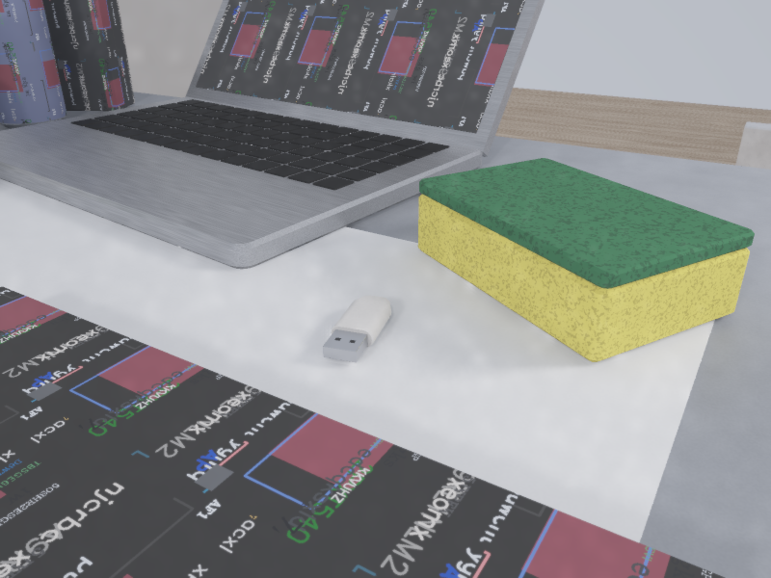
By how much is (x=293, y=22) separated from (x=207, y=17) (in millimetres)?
3152

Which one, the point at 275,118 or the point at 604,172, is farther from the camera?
the point at 275,118

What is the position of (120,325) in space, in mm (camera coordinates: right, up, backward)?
(-98, -13, -248)

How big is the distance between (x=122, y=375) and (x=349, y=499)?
0.084m

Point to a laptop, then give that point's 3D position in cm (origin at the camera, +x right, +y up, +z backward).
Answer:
(290, 123), at (-7.0, 12.1, -48.9)

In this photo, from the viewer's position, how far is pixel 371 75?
48.5 cm

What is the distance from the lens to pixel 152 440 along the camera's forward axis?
0.167m

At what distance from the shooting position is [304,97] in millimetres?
515

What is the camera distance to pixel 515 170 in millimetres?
306

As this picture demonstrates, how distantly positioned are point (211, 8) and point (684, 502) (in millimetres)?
3645

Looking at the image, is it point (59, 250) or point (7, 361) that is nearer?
point (7, 361)

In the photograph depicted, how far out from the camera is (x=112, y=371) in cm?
19.5

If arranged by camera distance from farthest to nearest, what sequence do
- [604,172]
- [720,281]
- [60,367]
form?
[604,172] → [720,281] → [60,367]

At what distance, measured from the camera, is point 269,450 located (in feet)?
0.537

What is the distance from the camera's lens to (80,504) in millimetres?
148

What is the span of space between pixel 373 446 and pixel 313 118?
384 millimetres

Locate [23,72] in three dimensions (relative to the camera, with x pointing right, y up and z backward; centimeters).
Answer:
(-28.3, 16.9, -52.0)

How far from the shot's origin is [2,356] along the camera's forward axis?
7.98 inches
